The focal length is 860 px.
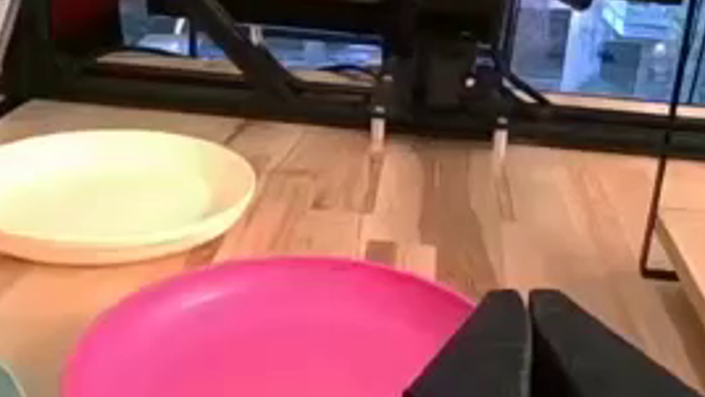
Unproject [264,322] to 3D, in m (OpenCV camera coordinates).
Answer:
(-0.044, 0.064, 0.452)

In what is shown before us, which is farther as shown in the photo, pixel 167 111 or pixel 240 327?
pixel 167 111

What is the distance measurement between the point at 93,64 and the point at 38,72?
0.054 m

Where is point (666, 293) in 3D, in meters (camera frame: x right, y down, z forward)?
(0.198, 0.059, 0.517)

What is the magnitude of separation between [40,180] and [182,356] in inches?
9.97

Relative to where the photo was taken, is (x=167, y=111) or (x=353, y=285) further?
(x=167, y=111)

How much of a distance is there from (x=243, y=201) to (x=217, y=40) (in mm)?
255

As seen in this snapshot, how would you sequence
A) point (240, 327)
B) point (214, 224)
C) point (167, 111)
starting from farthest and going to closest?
point (167, 111), point (214, 224), point (240, 327)

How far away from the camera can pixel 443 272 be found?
52.9 centimetres

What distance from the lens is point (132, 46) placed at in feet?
3.090

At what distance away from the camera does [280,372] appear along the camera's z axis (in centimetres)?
41.4

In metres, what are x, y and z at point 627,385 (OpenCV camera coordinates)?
(0.025, 0.017, 0.074)

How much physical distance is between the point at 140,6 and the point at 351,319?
1.913 ft

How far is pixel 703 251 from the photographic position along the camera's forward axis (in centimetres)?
48.4

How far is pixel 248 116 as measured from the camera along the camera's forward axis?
788mm

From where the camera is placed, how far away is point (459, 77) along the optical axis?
0.757 m

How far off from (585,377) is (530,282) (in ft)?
1.499

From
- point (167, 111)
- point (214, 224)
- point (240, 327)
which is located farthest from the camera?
point (167, 111)

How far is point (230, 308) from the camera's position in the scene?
0.452 metres

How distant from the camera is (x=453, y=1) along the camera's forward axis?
0.720 m

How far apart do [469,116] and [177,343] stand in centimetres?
41.1

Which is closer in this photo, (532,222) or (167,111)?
(532,222)

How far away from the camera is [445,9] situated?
28.58 inches
